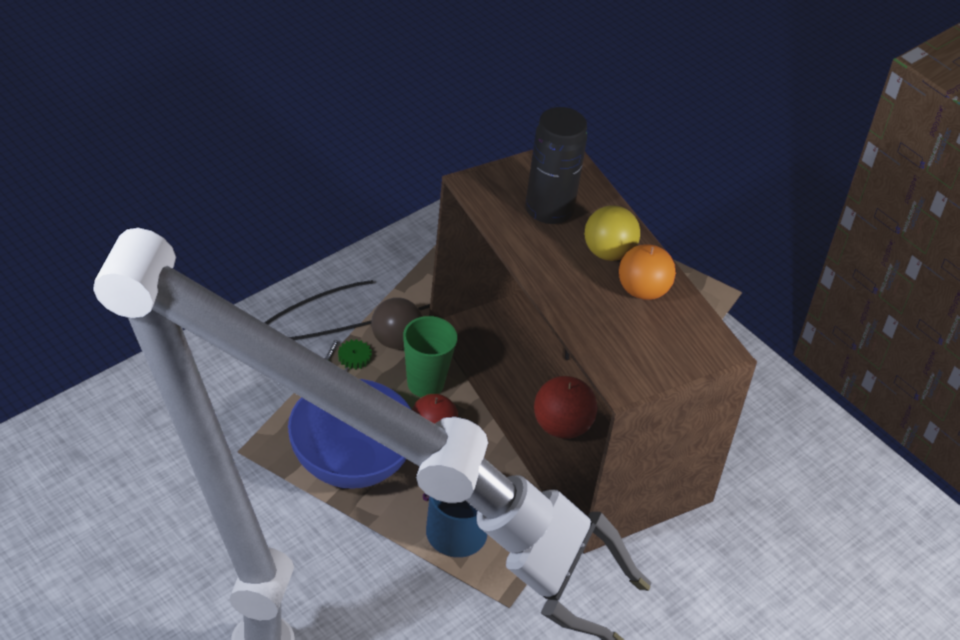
Quick one: depth of the gear @ (354, 354)? (in meters)
2.24
the camera and the ball @ (612, 232) less than 4 m apart?
yes
Tell me the distance from the viewpoint to the surface at (603, 419). (in meters)
2.21
distance camera the surface at (517, 225)
(in meters)
2.06
the surface at (564, 200) vs the surface at (722, 308), which is further away
surface at (722, 308)
How far apart are the gear @ (354, 354) and the ball @ (612, 232) in real space, point to point? (in meters)
0.44
